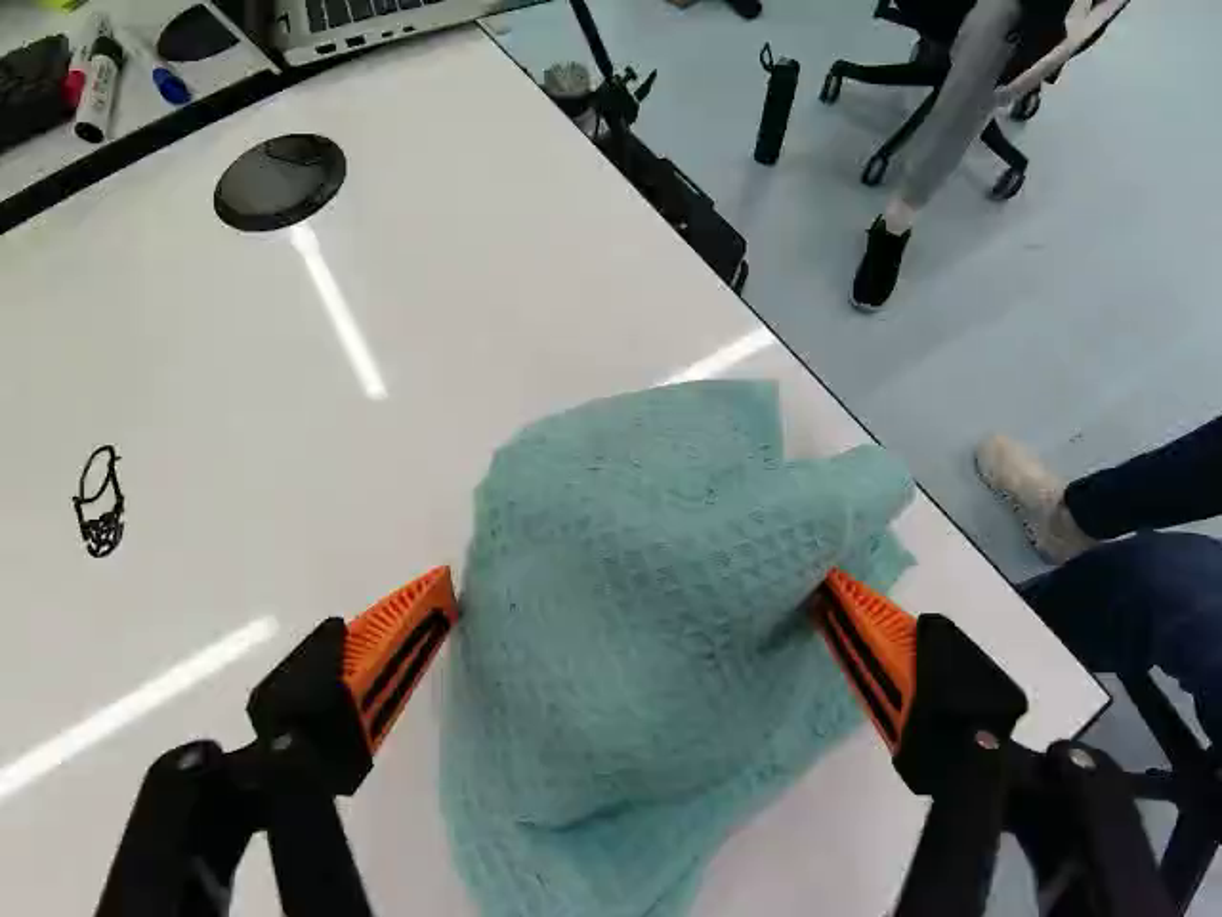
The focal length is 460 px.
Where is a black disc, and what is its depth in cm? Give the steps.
Position in the image: (281, 182)
Endpoints: (223, 220), (337, 144)
Span in the image = √((337 − 223)² + (220 − 144)²) = 137 px
Real span ≈ 9.1 cm
Depth = focal length × real span / span in the image = 460 × 9.1 / 137 = 30.6 cm
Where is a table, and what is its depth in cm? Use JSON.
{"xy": [251, 459], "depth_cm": 23.5}
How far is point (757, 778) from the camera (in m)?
0.176
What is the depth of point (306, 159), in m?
0.306
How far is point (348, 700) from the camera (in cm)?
11.2
